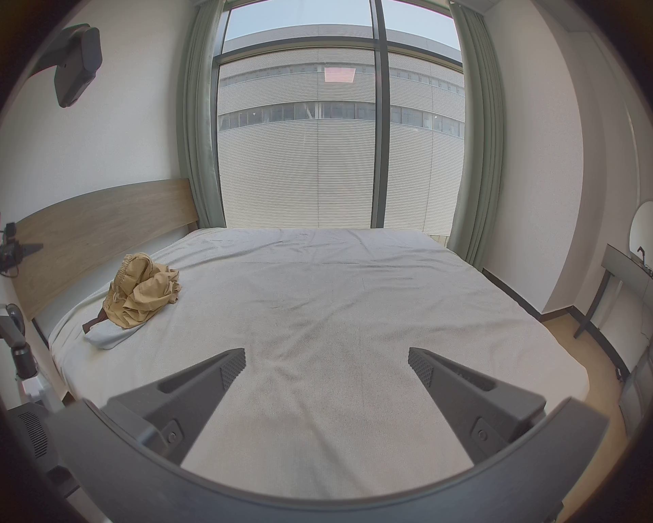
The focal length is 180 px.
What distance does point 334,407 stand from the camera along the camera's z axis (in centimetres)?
25.2

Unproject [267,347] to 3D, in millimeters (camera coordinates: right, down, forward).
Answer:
(-136, 197, 375)

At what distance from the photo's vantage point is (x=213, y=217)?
1357 millimetres

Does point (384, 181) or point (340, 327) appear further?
point (384, 181)

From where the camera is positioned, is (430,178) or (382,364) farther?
(430,178)

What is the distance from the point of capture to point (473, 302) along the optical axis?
1.615 ft

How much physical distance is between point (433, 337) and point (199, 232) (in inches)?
65.37

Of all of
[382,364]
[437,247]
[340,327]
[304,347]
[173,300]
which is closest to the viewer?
[382,364]

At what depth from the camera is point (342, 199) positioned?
1.454m

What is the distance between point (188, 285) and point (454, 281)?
1081 millimetres

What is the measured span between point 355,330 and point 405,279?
1.114 ft

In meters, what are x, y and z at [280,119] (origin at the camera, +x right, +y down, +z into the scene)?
(-0.373, -1.175, 1.182)

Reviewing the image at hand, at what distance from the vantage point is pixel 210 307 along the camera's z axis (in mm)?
495

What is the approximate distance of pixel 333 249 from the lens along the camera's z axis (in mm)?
934

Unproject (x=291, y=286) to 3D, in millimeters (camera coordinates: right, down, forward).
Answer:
(-123, 83, 613)

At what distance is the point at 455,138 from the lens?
3.492ft

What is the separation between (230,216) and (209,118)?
2.902ft

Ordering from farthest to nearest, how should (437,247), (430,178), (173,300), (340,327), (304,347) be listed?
(430,178), (437,247), (173,300), (340,327), (304,347)

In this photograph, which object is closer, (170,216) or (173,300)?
(173,300)

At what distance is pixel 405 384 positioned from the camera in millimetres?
277

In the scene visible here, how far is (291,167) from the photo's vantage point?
1349mm

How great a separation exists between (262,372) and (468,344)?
19.12 inches

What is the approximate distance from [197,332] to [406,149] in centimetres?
164.6
